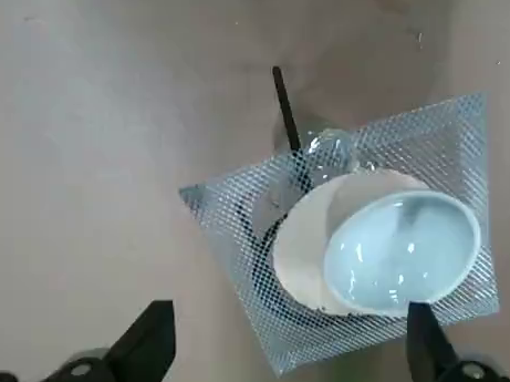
- sideways and vertical correction to aim the gripper at the small white crucible located at <391, 248>, in centimetres?
= 3.9 right; 1.7 up
- Forward distance along the approach axis, fingertips to the small white crucible located at <391, 248>, in centimetres? Number only.
= 2.3
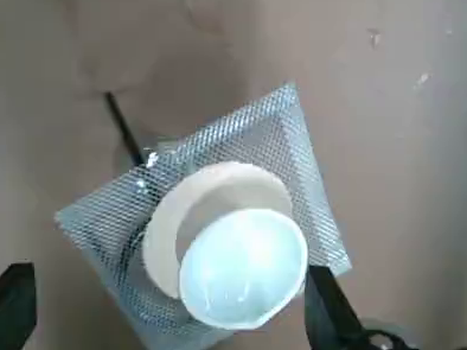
- Forward distance along the approach axis, fingertips to the small white crucible located at <241, 263>, in centimetres? Number only.
= 6.0
